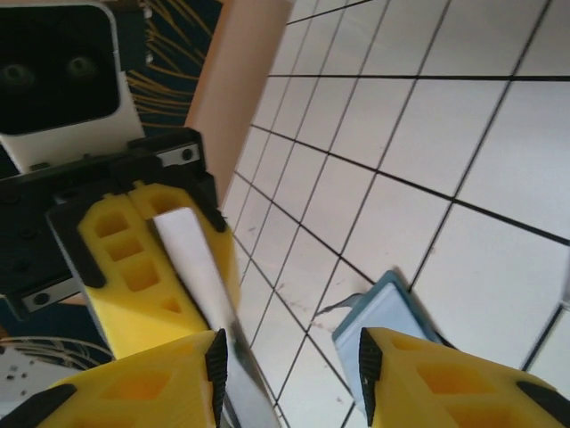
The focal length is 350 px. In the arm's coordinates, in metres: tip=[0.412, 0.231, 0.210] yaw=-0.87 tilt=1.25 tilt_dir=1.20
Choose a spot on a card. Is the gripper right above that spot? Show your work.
Card: pixel (191, 254)
Going straight down, the gripper lands: right of the picture
Offset right in the picture ≈ -0.016 m
Offset up in the picture ≈ 0.028 m
Picture right, in the arm's axes = (cos(yaw), sin(yaw)) = (cos(-0.87), sin(-0.87)) = (0.645, -0.764)
Picture up, in the arm's axes = (-sin(yaw), cos(yaw)) = (0.764, 0.645)
Move = offset right * picture right + offset up * picture up = -0.016 * (0.645, -0.764) + 0.028 * (0.764, 0.645) = (0.011, 0.030) m
Goal = tip + move = (0.412, 0.231) + (0.011, 0.030) = (0.423, 0.261) m
Distance to move = sqrt(0.011^2 + 0.030^2) = 0.032 m
Lined up (within 0.02 m)? 0.032 >= 0.02, so no
